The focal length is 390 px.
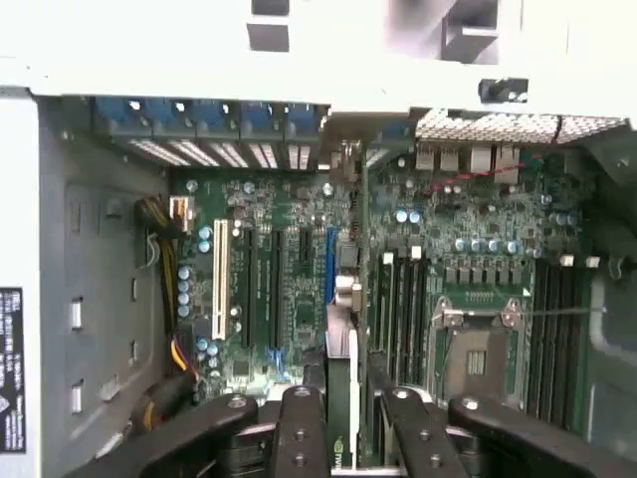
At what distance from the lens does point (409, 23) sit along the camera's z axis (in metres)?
0.306

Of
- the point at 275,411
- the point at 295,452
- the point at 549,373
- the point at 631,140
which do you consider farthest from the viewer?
the point at 549,373

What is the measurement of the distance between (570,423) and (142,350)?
32.4 centimetres

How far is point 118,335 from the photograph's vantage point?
208 millimetres

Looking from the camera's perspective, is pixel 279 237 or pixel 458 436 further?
pixel 279 237

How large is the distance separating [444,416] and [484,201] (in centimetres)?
23.4

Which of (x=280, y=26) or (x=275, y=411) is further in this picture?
(x=280, y=26)

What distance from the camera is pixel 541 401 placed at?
30.6 cm

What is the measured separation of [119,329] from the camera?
209 millimetres

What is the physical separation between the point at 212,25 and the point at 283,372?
270 millimetres

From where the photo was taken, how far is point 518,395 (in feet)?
1.002

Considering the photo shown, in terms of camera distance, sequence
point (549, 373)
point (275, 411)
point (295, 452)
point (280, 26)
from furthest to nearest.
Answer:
point (549, 373)
point (280, 26)
point (275, 411)
point (295, 452)

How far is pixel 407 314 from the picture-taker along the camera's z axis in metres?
0.298

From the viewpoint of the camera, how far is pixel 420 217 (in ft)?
0.972

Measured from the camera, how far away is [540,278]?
0.997 ft

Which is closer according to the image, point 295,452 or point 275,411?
point 295,452

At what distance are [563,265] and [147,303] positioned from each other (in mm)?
304

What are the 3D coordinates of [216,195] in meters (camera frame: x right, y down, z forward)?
(-0.074, -0.035, 0.287)

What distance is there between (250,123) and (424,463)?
165 millimetres

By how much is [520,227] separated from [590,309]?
0.089 metres

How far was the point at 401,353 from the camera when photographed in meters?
0.299

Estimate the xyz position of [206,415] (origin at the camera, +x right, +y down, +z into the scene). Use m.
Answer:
(-0.026, 0.041, 0.092)

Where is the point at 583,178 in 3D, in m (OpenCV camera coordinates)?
(0.208, -0.051, 0.303)
